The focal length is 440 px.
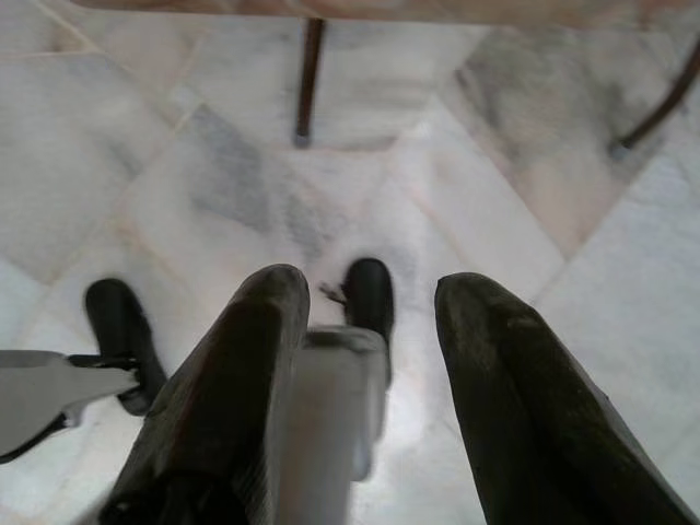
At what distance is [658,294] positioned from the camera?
0.655 m

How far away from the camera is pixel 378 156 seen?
0.638m

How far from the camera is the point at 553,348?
6.6cm

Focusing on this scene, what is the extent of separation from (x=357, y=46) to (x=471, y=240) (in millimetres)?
325

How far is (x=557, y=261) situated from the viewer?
0.648 meters

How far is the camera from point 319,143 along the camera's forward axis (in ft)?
2.084

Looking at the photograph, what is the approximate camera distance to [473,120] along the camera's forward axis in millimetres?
639

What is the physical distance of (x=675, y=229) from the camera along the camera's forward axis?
2.143 feet

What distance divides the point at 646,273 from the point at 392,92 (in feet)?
1.535

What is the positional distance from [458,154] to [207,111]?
36.8 cm

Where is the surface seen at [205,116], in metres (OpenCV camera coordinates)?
(-0.202, -0.195, 0.628)

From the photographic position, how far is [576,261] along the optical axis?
2.128ft

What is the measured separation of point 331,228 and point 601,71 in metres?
0.456

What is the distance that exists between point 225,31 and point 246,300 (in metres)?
0.656

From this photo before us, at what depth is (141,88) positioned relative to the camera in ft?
2.045

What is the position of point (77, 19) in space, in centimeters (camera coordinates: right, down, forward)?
(-37.8, -32.7, 61.8)

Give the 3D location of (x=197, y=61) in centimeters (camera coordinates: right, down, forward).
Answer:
(-21.3, -27.2, 62.6)

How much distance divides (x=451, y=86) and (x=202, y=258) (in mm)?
437
